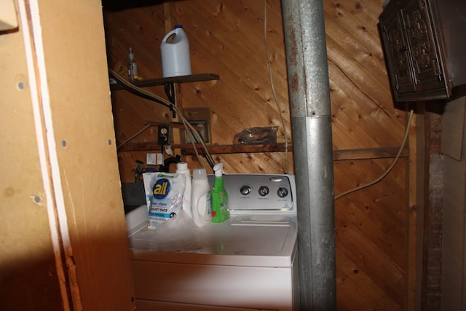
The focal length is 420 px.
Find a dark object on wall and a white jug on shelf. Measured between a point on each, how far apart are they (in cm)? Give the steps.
Dark object on wall: at (256, 136), depth ≈ 234.3 cm
White jug on shelf: at (175, 53), depth ≈ 230.2 cm
Difference in the image plane ≈ 63.3 cm
Depth difference = 234.3 − 230.2 = 4.1 cm
Straight-line distance = √(difference in the image plane² + depth difference²) = √(63.3² + 4.1²) = 63.4 cm
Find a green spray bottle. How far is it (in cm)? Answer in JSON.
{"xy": [219, 196], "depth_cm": 195.5}
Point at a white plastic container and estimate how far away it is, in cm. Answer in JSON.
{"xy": [201, 198], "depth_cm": 192.2}
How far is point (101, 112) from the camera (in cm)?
110.0
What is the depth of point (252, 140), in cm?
234.0
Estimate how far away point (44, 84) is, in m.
0.993
